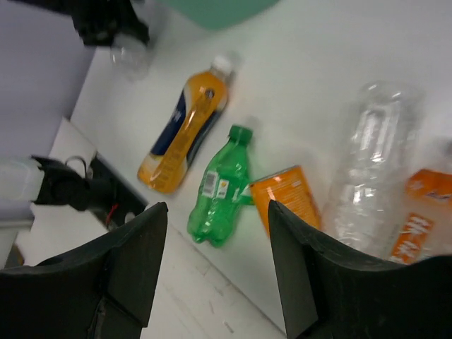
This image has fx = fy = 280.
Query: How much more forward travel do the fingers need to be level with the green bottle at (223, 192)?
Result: 0.121 m
